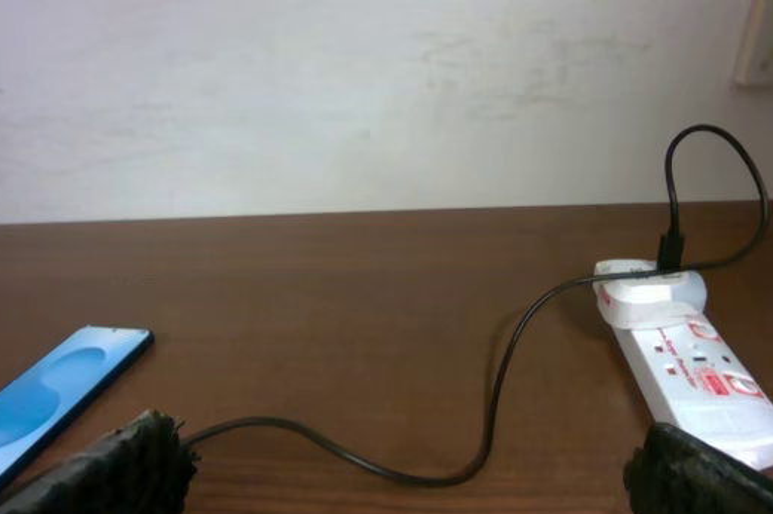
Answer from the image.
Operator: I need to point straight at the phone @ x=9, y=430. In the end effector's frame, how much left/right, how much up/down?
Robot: 26.9 centimeters left; 16.0 centimeters down
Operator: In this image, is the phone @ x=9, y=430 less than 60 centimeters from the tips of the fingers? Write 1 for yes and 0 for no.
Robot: 1
